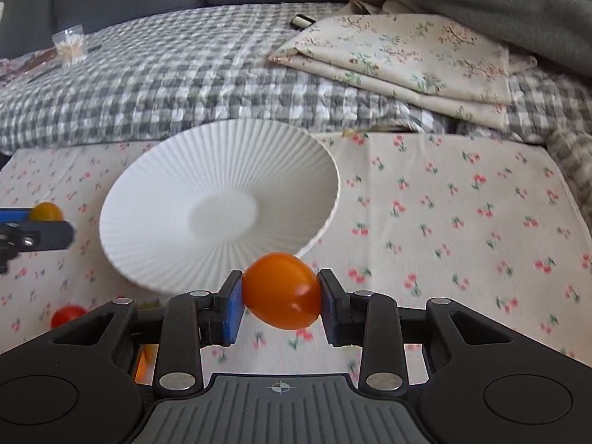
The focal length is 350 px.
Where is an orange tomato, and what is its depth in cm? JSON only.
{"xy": [279, 288], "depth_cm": 12.6}
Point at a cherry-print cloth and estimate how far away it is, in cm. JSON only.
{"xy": [479, 224], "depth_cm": 27.2}
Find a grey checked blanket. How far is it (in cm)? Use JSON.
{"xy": [166, 74], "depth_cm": 46.5}
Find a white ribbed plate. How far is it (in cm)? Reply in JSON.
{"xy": [227, 193], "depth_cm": 34.7}
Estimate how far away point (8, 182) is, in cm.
44.2
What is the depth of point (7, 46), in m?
0.942
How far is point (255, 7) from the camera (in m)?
0.744
